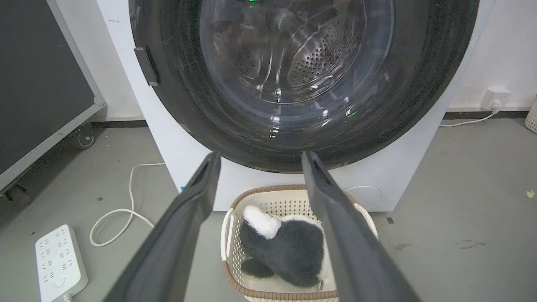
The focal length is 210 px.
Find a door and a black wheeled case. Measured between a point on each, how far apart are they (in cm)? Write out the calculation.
Door: at (188, 109), depth ≈ 37.3 cm
Black wheeled case: at (42, 84), depth ≈ 75.1 cm
Gap across the image ≈ 75.3 cm
Depth gap = 75.1 − 37.3 = 37.8 cm
Distance = √(gap across the image² + depth gap²) = √(75.3² + 37.8²) = 84.3 cm
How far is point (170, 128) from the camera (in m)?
0.437
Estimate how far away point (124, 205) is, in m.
0.703
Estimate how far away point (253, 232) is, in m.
0.473
